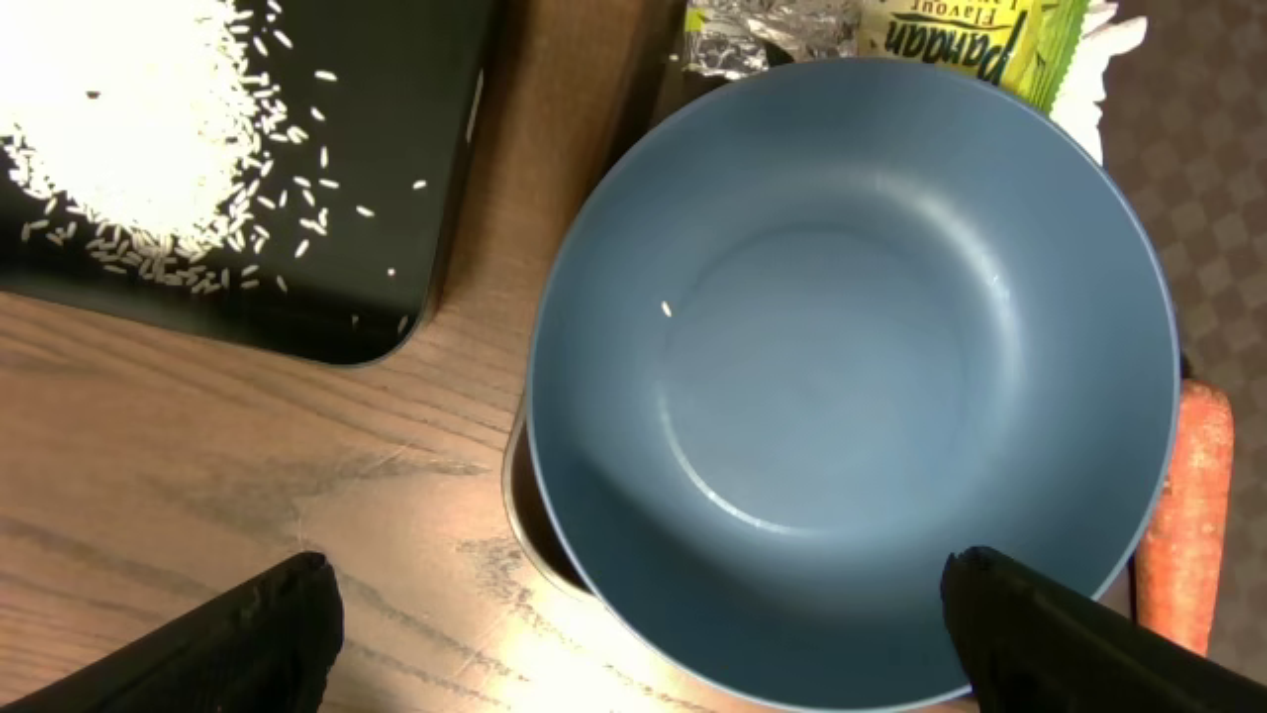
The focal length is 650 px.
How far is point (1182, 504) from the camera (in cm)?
22.9
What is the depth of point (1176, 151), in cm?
24.3
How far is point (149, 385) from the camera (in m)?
0.237
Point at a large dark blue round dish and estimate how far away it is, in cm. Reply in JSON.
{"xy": [856, 367], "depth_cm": 24.2}
